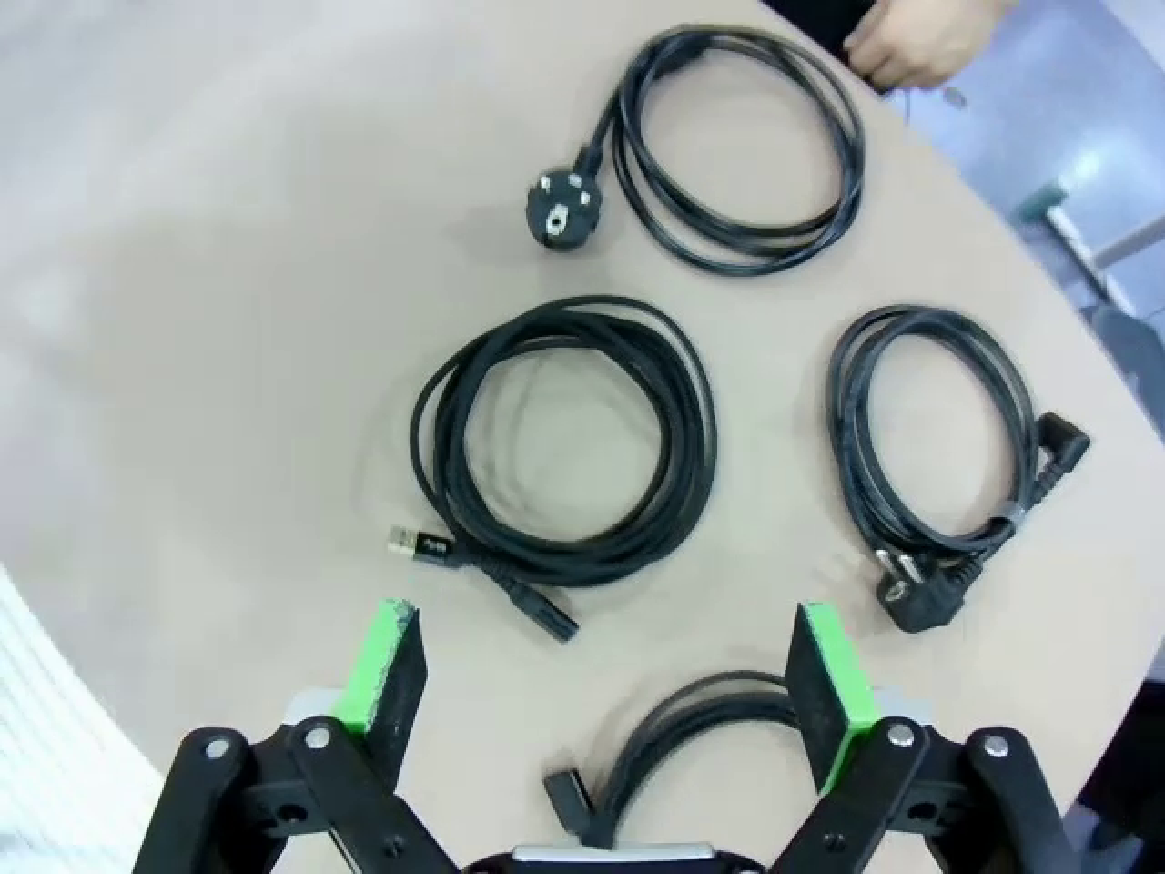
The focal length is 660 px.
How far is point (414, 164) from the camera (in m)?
0.326
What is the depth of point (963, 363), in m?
0.343
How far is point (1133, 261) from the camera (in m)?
1.344
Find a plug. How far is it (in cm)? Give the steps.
Location: (565, 201)
Edge pixels: (526, 203), (599, 203)
Span in pixels = 599 − 526 = 73 px
Physical span ≈ 3.4 cm
Distance from the camera = focal length × physical span ÷ span in pixels = 660 × 3.4 ÷ 73 = 30.7 cm
